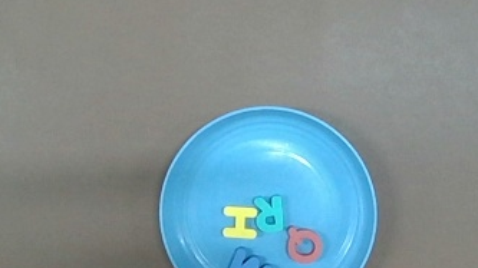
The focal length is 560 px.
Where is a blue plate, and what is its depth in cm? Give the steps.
Position in the image: (270, 176)
Edges: (160, 213), (376, 213)
Apparent span = 376 - 160 = 216 px
True span: about 19.8 cm
Distance from the camera = focal length * true span / apparent span = 560 * 19.8 / 216 = 51.3 cm
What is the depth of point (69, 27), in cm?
52.2
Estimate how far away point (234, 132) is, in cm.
51.2
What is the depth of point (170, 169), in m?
0.503
